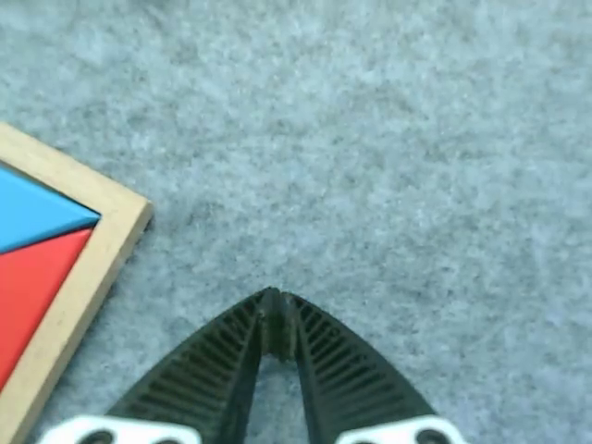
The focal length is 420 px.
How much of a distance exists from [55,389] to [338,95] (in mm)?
124

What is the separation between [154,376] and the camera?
3.44 inches

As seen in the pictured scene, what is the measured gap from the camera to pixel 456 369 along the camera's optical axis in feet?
0.402

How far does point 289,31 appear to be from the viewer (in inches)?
5.30

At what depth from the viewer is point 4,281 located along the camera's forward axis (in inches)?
4.55

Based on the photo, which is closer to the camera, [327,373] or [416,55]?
[327,373]

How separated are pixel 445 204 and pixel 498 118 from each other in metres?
0.033

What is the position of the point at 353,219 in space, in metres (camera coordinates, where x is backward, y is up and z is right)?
(-0.126, 0.001, 0.014)

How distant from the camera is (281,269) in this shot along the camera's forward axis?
125 mm

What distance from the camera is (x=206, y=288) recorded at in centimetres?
12.5

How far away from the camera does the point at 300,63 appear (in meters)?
0.133

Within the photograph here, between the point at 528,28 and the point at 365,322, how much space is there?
0.108 m

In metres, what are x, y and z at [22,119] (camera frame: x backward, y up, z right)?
(-0.131, 0.032, -0.090)

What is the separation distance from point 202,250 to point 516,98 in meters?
0.109

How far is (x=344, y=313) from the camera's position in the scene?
0.124 metres

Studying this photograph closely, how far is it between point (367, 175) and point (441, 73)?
41 millimetres

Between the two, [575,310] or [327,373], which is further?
[575,310]

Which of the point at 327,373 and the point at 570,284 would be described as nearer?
the point at 327,373

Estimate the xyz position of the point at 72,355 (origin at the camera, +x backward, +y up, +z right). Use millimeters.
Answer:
(-125, -40, -70)

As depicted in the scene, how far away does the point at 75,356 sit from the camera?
124 millimetres
